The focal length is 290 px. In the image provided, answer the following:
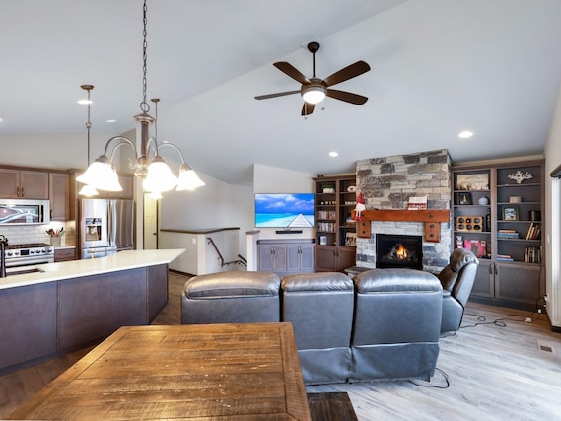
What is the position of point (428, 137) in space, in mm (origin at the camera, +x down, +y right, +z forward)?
(-1143, 2323, 4499)

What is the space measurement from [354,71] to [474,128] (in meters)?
2.63

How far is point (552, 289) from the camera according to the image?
11.5 feet

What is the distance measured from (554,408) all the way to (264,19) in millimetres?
3709

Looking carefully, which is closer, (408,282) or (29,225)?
(408,282)

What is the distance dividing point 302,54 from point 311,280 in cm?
246

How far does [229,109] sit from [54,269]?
10.1 feet

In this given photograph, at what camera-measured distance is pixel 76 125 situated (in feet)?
15.2

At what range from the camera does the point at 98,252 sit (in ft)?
16.7

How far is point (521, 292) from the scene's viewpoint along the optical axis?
4.32 meters

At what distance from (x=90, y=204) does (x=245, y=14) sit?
4.37 metres

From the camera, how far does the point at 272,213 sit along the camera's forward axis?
6744 millimetres

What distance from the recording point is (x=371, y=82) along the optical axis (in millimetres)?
3476

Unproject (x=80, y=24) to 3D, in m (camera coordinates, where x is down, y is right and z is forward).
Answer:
(-1.17, -1.26, 1.86)

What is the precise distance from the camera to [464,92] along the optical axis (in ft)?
11.1

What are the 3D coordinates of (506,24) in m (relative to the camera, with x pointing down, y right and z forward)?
(-1.63, 1.98, 2.50)

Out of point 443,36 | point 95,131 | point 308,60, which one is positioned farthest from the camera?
point 95,131

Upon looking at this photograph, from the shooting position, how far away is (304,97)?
2.74 metres

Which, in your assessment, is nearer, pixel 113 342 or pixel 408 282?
pixel 113 342

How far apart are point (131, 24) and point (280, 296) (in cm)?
216

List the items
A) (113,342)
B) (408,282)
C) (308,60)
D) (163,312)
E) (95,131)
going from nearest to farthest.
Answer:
(113,342) < (408,282) < (308,60) < (163,312) < (95,131)

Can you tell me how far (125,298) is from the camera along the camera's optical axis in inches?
132

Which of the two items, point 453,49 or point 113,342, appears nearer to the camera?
point 113,342
